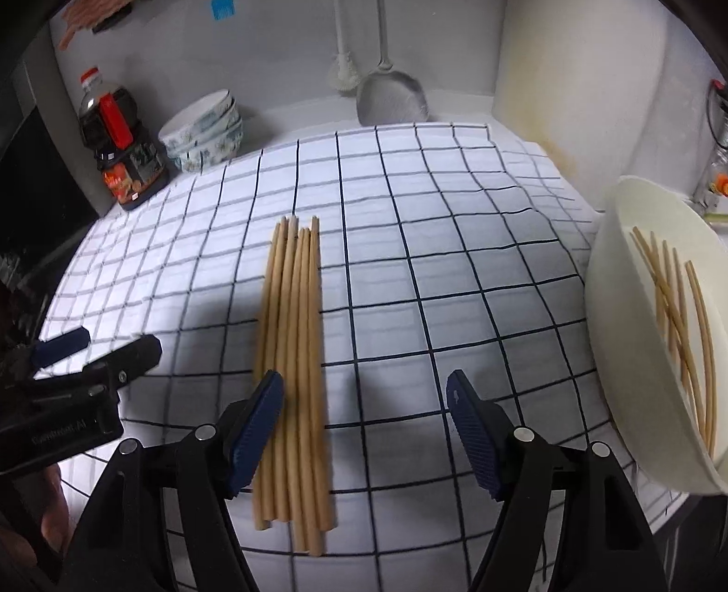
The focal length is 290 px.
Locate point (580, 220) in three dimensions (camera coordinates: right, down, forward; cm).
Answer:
(22.8, -8.3, 23.1)

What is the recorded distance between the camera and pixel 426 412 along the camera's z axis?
151mm

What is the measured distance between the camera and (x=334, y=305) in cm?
19.7

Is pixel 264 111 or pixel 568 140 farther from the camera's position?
pixel 264 111

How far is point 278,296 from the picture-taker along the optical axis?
0.203 metres

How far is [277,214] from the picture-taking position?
10.34 inches

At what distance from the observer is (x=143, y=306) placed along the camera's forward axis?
0.700 feet

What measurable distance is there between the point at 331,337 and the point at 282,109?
38.1 cm

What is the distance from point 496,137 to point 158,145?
0.501 m

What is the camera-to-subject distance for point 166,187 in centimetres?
35.0

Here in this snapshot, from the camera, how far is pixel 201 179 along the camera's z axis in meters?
0.301

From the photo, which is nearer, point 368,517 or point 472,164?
point 368,517

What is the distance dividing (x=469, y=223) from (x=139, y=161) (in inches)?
17.45

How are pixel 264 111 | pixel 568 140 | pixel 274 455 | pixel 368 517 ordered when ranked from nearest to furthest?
pixel 368 517 → pixel 274 455 → pixel 568 140 → pixel 264 111

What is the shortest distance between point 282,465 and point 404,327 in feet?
0.375

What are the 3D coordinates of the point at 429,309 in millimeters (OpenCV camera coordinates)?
(44, 9, 189)

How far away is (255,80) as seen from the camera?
0.318 m

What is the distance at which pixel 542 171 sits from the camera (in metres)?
0.274

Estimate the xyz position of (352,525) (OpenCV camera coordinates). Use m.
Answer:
(-0.006, 0.121, 0.116)

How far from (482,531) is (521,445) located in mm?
94

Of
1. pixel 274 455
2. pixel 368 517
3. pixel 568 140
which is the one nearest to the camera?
pixel 368 517

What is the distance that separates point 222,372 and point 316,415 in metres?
0.075

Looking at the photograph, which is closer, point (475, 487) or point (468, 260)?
point (475, 487)
